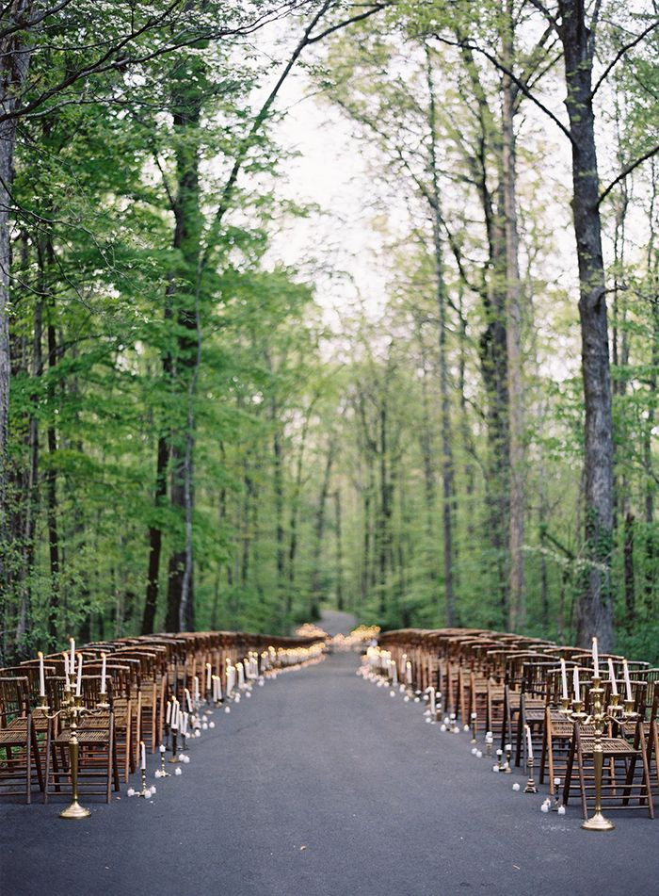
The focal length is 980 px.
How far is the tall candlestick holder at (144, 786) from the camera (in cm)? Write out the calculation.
Edges: (142, 770), (146, 799)
Actual size ≈ 24.9 cm
Size in pixels = √((146 − 142)² + (799 − 770)²) = 29 px
Depth = focal length × actual size ÷ size in pixels = 980 × 24.9 ÷ 29 = 841.4 cm
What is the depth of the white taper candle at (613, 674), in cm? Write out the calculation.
Edges: (609, 658), (615, 695)
Actual size ≈ 27.6 cm
Size in pixels = √((615 − 609)² + (695 − 658)²) = 37 px
Depth = focal length × actual size ÷ size in pixels = 980 × 27.6 ÷ 37 = 731.0 cm
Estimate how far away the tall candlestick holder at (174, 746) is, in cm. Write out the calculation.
Edges: (175, 728), (174, 763)
Actual size ≈ 35.1 cm
Size in pixels = √((175 − 174)² + (763 − 728)²) = 35 px
Depth = focal length × actual size ÷ size in pixels = 980 × 35.1 ÷ 35 = 982.8 cm
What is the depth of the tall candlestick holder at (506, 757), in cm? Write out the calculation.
Edges: (506, 744), (506, 773)
Actual size ≈ 28.4 cm
Size in pixels = 773 − 744 = 29 px
Depth = focal length × actual size ÷ size in pixels = 980 × 28.4 ÷ 29 = 959.7 cm
